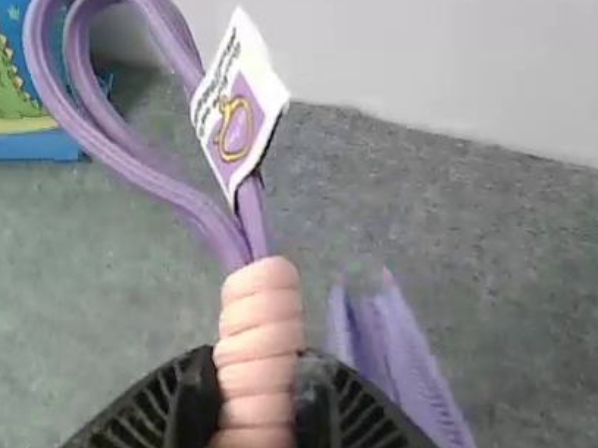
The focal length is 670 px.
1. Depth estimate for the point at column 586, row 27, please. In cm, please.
About 35.5 cm
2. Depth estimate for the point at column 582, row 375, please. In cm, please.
About 32.7 cm
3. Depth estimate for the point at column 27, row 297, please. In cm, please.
About 40.3 cm
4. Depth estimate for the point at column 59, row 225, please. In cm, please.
About 42.9 cm
